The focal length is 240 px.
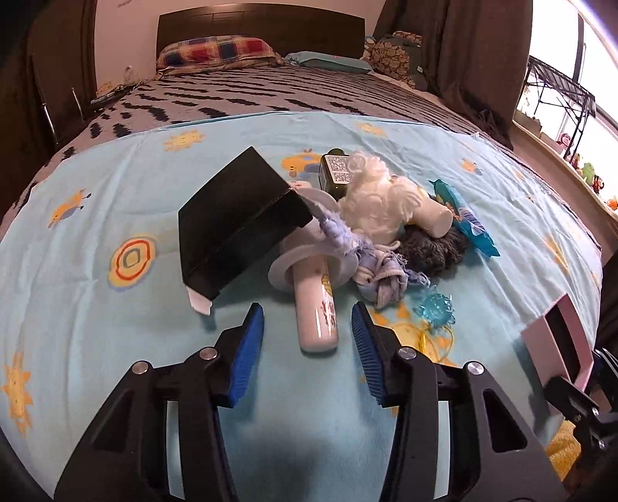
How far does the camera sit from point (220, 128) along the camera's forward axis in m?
0.301

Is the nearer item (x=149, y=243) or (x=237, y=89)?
(x=149, y=243)

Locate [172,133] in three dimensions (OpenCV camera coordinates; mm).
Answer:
(-211, -179, 290)

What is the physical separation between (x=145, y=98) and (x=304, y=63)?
94.2cm

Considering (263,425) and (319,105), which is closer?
(263,425)

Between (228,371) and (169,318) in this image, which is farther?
(169,318)

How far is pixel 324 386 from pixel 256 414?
3.6 cm

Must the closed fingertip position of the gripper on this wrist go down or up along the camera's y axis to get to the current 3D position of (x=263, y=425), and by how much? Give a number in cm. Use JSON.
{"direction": "down", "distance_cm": 4.4}

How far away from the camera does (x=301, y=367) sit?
106 mm

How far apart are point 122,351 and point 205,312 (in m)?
0.059

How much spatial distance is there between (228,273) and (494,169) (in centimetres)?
50.8

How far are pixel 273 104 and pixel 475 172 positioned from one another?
392mm

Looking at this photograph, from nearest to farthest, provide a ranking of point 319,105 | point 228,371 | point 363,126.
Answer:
1. point 228,371
2. point 363,126
3. point 319,105

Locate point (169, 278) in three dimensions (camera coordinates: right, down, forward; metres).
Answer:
(-0.087, 0.018, 0.129)

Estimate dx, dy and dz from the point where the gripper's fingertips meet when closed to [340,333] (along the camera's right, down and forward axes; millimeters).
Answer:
(17, 11, -9)

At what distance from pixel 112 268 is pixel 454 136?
0.661 m

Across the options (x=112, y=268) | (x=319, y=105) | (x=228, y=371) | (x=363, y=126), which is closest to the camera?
(x=228, y=371)

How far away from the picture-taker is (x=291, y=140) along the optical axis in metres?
0.281

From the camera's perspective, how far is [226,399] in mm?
56

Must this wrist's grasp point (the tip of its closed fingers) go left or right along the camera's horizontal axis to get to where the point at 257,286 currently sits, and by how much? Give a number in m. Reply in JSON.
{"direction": "left", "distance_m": 0.030}

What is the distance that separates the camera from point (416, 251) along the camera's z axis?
14.0cm

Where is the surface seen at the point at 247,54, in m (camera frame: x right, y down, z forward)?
(-0.325, -1.023, 0.907)

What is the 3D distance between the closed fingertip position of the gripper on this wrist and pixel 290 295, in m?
0.014

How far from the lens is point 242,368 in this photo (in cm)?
7.2

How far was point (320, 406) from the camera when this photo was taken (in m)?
0.093

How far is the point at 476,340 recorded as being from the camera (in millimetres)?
119

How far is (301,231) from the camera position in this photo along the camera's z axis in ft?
0.371
